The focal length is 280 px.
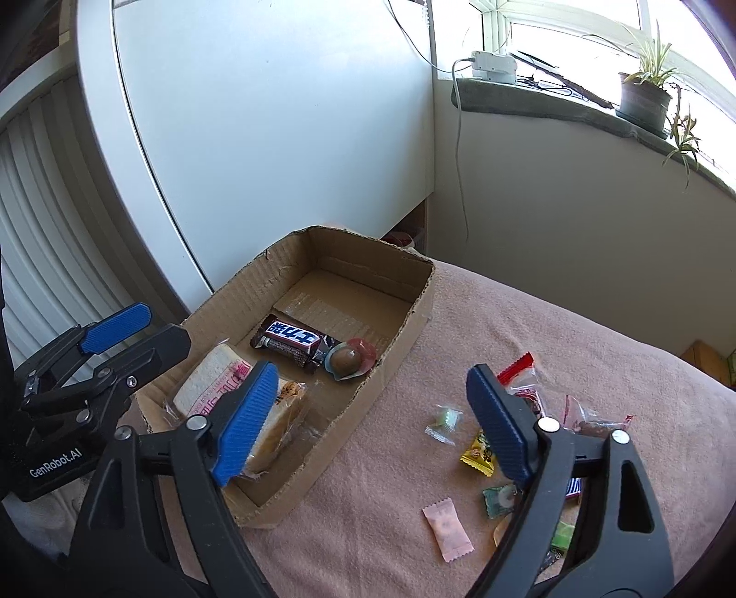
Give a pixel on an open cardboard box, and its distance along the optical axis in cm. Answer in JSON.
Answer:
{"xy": [405, 322], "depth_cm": 20.0}

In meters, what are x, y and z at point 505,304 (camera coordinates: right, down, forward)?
(0.145, 0.014, 0.278)

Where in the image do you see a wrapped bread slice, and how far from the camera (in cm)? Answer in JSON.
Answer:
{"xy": [207, 382], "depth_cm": 20.5}

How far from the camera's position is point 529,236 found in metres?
0.622

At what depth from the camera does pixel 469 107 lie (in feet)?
1.711

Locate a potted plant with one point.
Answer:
(644,94)

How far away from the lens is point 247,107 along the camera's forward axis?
0.834 ft

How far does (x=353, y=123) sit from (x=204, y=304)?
1.165ft

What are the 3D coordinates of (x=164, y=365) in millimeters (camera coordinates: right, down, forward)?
(-97, 35, 106)

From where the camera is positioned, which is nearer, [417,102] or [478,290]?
[478,290]

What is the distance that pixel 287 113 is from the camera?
30.2cm

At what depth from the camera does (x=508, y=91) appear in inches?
17.52

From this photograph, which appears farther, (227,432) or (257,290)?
(257,290)

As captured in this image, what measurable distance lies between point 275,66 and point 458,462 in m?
0.447

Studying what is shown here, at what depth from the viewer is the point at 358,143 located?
1.429ft

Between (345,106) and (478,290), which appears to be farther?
(345,106)

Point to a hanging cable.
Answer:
(457, 146)

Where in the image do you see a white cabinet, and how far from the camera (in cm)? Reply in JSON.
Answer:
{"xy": [276, 115], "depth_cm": 29.1}

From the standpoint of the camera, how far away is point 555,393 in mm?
202

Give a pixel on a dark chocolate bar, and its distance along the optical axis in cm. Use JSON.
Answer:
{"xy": [292, 343], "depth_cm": 24.6}

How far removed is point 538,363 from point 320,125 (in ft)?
1.324

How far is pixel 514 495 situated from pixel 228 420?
7.87 inches

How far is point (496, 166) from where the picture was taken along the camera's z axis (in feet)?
1.885
